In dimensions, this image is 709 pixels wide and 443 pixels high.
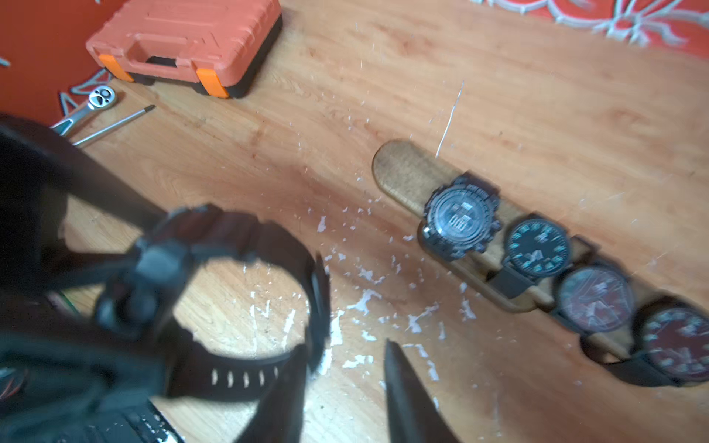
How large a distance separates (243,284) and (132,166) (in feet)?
0.82

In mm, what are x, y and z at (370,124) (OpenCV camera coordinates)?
(34, -122, 354)

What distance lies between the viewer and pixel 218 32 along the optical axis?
37.2 centimetres

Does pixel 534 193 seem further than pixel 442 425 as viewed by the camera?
Yes

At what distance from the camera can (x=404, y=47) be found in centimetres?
41.2

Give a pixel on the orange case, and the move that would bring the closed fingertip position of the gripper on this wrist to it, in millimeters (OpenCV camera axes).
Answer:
(184, 42), offset (-241, -290, 272)

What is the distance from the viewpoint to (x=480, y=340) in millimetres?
239

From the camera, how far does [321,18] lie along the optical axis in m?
0.46

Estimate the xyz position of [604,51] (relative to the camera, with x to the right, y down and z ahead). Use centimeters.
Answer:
(39.0, -23.2, 37.4)

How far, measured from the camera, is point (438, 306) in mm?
253

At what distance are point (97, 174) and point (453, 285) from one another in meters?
0.28

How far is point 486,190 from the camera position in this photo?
0.18 metres

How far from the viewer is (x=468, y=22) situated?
0.42 m

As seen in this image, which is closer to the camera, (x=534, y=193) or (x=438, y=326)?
(x=438, y=326)

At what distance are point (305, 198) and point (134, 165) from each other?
26.0 centimetres

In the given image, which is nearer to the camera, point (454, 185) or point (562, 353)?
point (454, 185)

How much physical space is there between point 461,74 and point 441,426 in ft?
1.42

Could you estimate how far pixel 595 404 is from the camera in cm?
21.3
